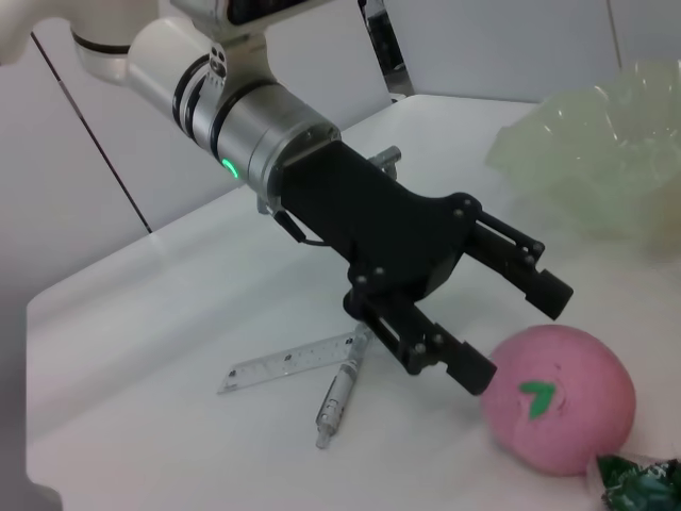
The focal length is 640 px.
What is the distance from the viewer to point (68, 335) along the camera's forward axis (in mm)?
658

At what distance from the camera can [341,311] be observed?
49.9 centimetres

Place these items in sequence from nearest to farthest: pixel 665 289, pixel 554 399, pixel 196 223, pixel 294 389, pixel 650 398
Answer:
pixel 554 399 < pixel 650 398 < pixel 665 289 < pixel 294 389 < pixel 196 223

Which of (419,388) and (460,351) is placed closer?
(460,351)

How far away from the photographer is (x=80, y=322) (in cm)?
67.7

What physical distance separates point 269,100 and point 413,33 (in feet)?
1.909

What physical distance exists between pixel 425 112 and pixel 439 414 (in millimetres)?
572

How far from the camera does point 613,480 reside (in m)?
0.263

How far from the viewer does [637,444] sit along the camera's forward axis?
0.300 metres

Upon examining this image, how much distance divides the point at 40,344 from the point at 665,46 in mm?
650

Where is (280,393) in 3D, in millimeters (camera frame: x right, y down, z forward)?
(-46, 92, 437)

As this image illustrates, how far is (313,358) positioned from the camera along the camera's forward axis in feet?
1.487

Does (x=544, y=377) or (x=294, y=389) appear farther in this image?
(x=294, y=389)

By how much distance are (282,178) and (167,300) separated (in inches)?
13.53

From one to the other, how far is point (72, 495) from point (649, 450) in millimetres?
350

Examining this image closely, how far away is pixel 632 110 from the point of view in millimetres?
549

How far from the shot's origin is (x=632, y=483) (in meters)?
0.258

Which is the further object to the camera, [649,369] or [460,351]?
[649,369]

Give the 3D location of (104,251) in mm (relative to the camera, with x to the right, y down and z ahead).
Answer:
(-314, -7, 840)

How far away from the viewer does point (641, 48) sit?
57.0 cm

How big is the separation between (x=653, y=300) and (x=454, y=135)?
400 millimetres

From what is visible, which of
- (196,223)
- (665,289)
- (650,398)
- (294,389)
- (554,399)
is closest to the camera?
(554,399)

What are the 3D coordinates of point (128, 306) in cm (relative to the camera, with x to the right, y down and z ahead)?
(-22.6, 5.0, 66.7)
